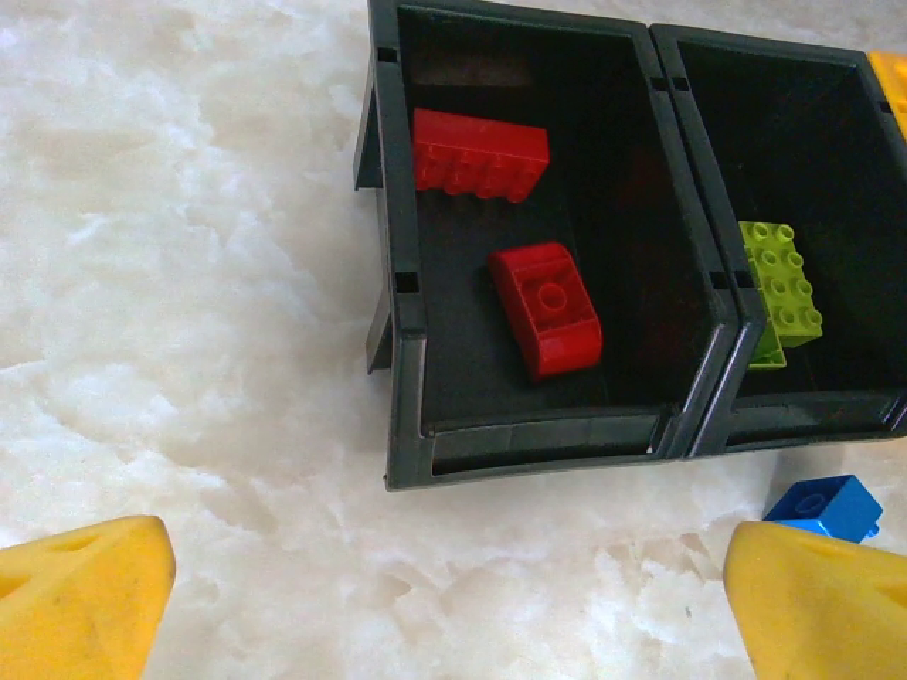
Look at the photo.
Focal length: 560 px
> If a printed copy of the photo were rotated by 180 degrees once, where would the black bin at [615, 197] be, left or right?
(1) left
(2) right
1
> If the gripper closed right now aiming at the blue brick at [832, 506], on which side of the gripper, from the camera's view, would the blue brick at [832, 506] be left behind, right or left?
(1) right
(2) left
1
